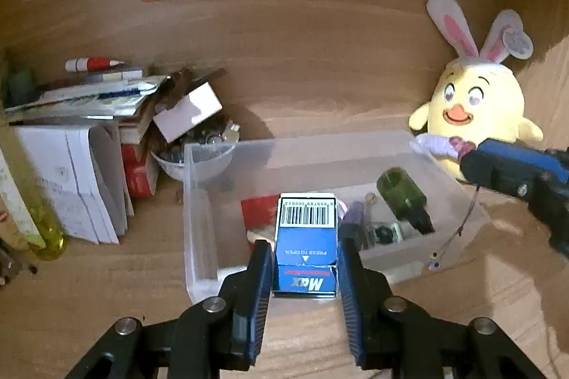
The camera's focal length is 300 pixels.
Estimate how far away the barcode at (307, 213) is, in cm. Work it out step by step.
Actual size ≈ 2.4 cm
Edge pixels: (281, 213), (334, 213)
Apparent size = 334 − 281 = 53 px
Distance from the camera = focal length × actual size / apparent size = 300 × 2.4 / 53 = 13.6 cm
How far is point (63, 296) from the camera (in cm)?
19.5
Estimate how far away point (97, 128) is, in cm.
20.6
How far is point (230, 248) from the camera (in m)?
0.277
